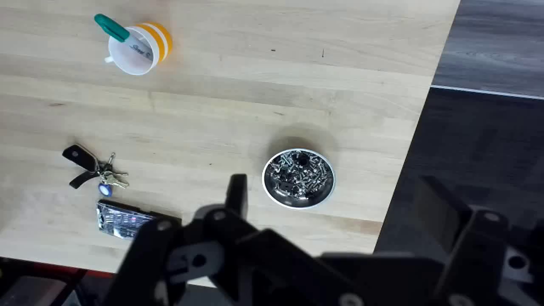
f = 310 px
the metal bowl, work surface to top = 1.4 in
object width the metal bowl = 5.8 in
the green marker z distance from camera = 17.3 in
